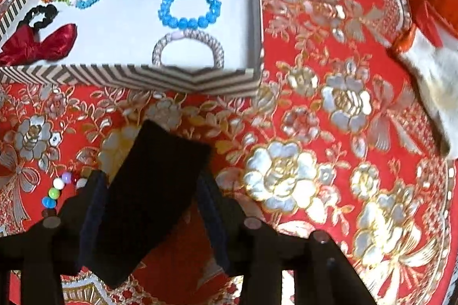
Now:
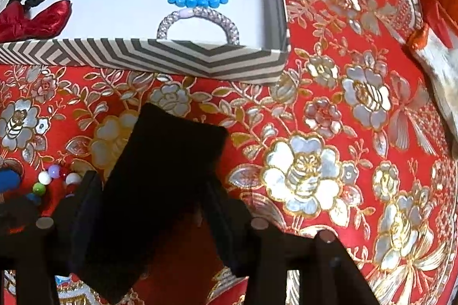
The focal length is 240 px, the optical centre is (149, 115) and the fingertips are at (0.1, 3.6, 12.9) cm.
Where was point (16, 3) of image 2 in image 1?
[26, 26]
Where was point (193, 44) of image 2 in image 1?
[179, 68]
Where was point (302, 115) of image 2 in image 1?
[280, 123]
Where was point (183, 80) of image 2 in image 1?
[175, 96]
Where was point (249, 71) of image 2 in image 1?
[230, 87]
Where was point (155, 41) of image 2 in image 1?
[148, 67]
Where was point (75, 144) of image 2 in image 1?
[85, 154]
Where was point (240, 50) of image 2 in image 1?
[220, 71]
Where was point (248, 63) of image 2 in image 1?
[228, 81]
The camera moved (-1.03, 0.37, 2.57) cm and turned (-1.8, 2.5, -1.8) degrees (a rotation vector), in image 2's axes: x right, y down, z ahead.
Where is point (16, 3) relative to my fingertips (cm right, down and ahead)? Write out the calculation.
In image 1: (26, 26)
Lens distortion: too large to triangulate
Estimated depth: about 22.3 cm
Right of the camera: about -15.2 cm
Down from the camera: about -13.0 cm
From the fingertips = (right, down, depth) - fingertips = (-15.2, -13.0, 22.3) - (0.1, 3.6, 12.9) = (-15.3, -16.6, 9.4) cm
Between the fingers? no
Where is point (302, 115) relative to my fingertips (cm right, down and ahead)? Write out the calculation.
In image 1: (280, 123)
Lens distortion: too large to triangulate
Estimated depth: about 12.6 cm
Right of the camera: about 9.4 cm
Down from the camera: about 0.0 cm
From the fingertips = (right, down, depth) - fingertips = (9.4, 0.0, 12.6) - (0.1, 3.6, 12.9) = (9.3, -3.6, -0.3) cm
Between the fingers? no
